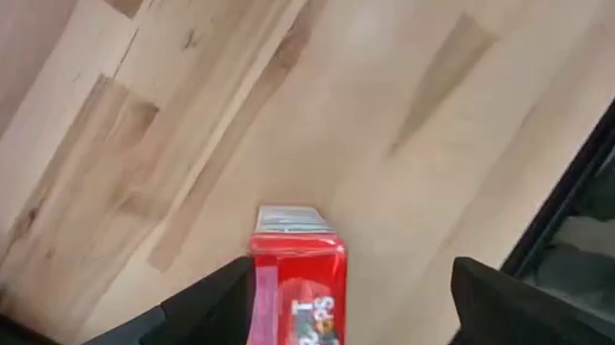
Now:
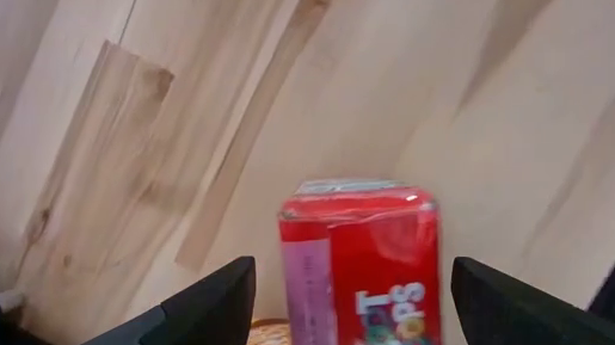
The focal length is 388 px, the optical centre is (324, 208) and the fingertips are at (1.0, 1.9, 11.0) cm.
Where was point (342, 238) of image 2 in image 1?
[285, 266]
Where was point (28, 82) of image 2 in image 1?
[27, 100]
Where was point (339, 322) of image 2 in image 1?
[280, 320]
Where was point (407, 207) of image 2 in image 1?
[329, 248]
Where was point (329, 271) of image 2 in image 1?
[276, 287]
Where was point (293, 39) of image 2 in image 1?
[261, 92]
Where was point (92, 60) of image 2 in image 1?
[88, 88]
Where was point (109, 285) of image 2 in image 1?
[85, 278]
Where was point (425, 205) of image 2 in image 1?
[340, 248]
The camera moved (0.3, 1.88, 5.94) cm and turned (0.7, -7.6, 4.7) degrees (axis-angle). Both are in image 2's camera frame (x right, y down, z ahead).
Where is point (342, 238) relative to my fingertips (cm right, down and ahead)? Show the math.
Match in image 1: (285, 266)
Lens distortion: small
With the camera's turn undone = (285, 266) rotated by (-0.7, 7.6, -4.7) degrees = (342, 272)
Parallax in y = 272 - 238 = 34 px
Pixels from centre = 272 - 208 = 64 px
Depth = (focal length * move down - pixels from centre * move ahead) / parallax = (388 * 1.88 - 64 * 5.94) / 34 = (729.44 - 380.16) / 34 = 349.28 / 34 = 10.3 cm
Right of the camera = (x - centre x) * depth / focal length = (342 - 324) * 10.3 / 388 = 0.5 cm
Down from the camera = (y - centre y) * depth / focal length = (238 - 208) * 10.3 / 388 = 0.8 cm
Offset = (right, down, depth) - fingertips = (0.5, 0.8, 10.3) - (1.0, 1.9, 11.0) = (-0.5, -1.1, -0.7) cm
Between the fingers? maybe
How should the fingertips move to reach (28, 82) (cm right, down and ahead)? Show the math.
Match in image 1: (27, 100)
Lens distortion: small
With the camera's turn undone = (27, 100) rotated by (-0.7, 7.6, -4.7) degrees = (95, 135)
Parallax in x = 95 - 28 = 67 px
Pixels from centre = 95 - 324 = -229 px
Depth = (focal length * move right - pixels from centre * move ahead) / parallax = (388 * 0.3 - (-229) * 5.94) / 67 = (116.4 - (-1360.26)) / 67 = 1476.66 / 67 = 22.0 cm
Right of the camera ~ -17.0 cm
Down from the camera ~ -7.3 cm
Offset = (right, down, depth) - fingertips = (-17.0, -7.3, 22.0) - (1.0, 1.9, 11.0) = (-18.0, -9.2, 11.0) cm
Between the fingers? no
